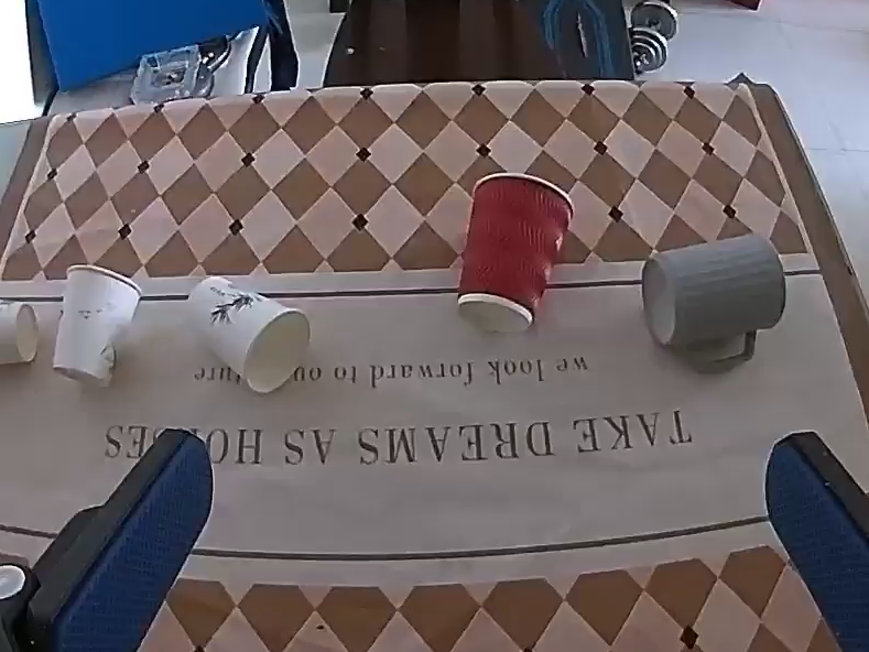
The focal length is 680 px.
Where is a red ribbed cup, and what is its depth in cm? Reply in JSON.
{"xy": [520, 218], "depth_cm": 56.5}
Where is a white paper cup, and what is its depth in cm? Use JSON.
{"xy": [257, 338], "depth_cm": 49.5}
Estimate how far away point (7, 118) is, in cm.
102.0
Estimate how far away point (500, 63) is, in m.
1.32
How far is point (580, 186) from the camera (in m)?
0.69
